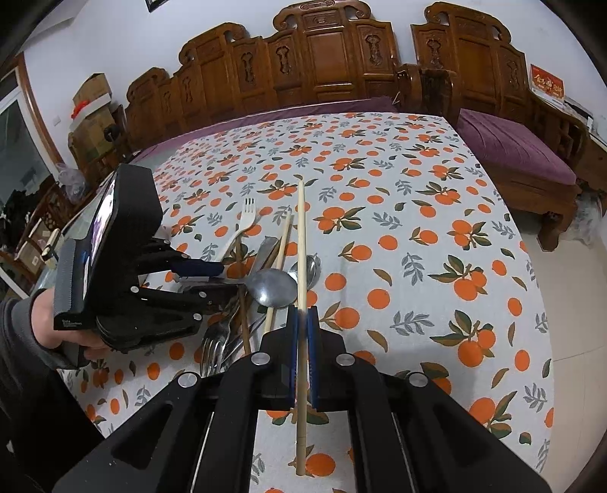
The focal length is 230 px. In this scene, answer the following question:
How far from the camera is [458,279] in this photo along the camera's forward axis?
0.641ft

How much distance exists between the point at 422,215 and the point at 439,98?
2.338 feet

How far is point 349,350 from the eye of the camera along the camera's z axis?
181 mm

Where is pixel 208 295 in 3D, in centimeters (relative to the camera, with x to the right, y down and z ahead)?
(-8.8, 3.7, 20.6)

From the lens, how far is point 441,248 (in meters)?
0.223

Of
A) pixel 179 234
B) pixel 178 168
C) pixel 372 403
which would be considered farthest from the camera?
pixel 178 168

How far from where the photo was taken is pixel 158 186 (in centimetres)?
50.7

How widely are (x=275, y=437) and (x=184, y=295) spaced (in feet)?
0.457

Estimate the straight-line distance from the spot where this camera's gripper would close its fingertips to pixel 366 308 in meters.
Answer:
0.093

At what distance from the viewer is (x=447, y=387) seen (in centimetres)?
13.8

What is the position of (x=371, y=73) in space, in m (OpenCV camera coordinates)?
(0.348, -0.916, 0.872)

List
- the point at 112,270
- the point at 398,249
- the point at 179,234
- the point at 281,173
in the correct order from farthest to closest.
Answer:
the point at 281,173 → the point at 179,234 → the point at 398,249 → the point at 112,270

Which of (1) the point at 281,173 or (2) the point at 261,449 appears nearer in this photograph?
(2) the point at 261,449

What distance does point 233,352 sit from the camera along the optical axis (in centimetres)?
19.7

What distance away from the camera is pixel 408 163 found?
0.336 metres

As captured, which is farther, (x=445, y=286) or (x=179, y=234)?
(x=179, y=234)

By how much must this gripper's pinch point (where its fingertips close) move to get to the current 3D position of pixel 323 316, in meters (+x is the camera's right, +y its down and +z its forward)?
(0.018, 0.018, 0.077)

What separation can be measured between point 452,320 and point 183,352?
264mm

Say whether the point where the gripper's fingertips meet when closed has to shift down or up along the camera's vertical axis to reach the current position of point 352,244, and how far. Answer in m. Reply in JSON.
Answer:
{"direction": "up", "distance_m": 0.049}

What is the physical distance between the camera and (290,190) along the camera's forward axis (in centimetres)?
34.2

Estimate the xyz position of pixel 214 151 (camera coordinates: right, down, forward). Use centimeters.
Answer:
(-23.4, -28.0, 55.0)

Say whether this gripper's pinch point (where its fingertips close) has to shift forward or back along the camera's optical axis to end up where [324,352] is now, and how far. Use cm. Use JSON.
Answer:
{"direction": "back", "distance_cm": 4.2}

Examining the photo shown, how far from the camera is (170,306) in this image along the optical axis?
162mm

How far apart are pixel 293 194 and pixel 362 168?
0.118 metres

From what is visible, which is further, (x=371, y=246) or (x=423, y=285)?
(x=371, y=246)

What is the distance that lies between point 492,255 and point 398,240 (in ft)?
0.388

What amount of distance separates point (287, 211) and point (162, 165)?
1.908ft
